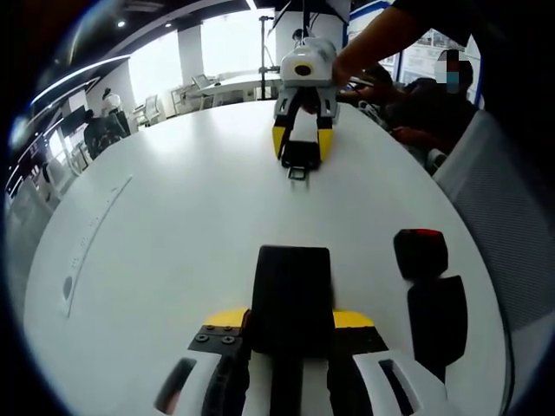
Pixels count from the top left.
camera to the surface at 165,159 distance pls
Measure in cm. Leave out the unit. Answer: 28.9
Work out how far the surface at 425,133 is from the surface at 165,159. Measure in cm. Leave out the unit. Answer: 93.8
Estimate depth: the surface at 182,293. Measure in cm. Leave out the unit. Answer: 13.0
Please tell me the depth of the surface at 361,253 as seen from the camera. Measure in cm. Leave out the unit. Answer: 15.5
